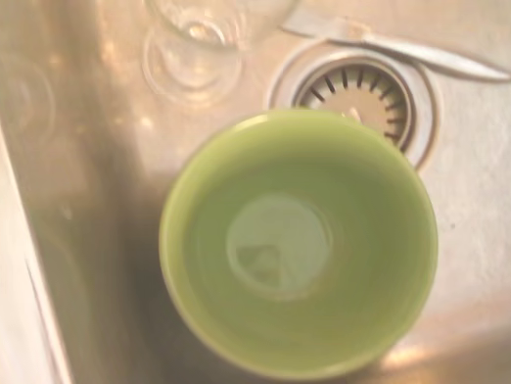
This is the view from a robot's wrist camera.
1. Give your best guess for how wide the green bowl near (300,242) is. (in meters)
0.160 meters
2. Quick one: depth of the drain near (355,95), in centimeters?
41.7 centimeters
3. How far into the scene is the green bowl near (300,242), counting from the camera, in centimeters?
40.7 centimeters
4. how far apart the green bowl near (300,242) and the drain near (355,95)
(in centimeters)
11.2 centimeters
